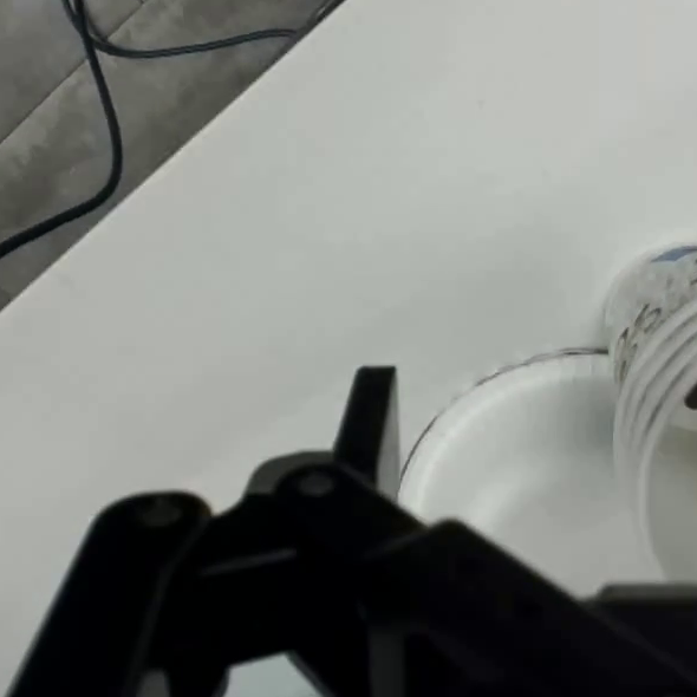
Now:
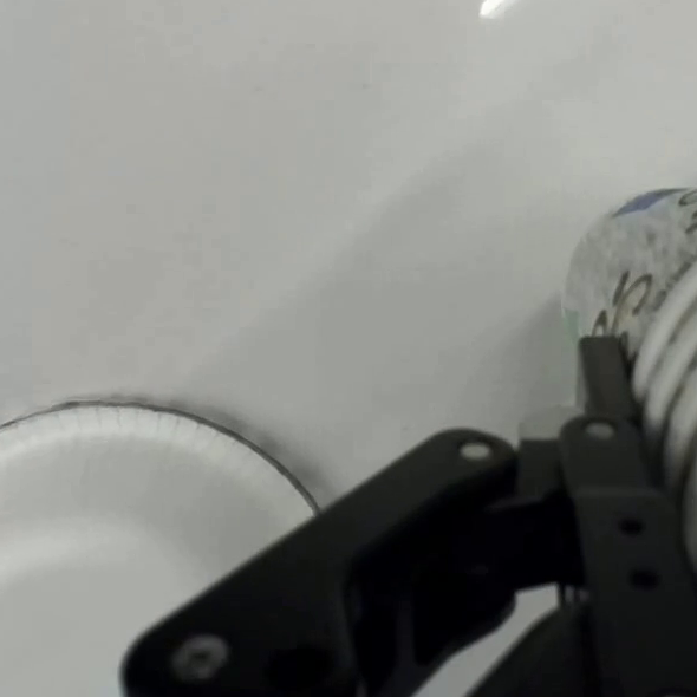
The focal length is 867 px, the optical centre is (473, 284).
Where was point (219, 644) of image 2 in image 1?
on the gripper
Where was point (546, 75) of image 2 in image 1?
out of view
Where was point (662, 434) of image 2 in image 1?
on the gripper
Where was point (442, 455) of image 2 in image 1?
on the gripper
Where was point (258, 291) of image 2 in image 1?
out of view
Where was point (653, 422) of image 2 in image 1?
on the gripper
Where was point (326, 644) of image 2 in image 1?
on the gripper
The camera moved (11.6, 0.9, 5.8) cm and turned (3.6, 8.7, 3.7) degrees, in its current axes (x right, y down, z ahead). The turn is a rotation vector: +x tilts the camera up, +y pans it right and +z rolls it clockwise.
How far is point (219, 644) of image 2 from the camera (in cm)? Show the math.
In image 1: it moves with the camera, so can't triangulate
Estimated depth: about 8.7 cm
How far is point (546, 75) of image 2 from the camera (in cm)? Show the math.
In image 1: out of view, so can't triangulate
Estimated depth: about 27.3 cm
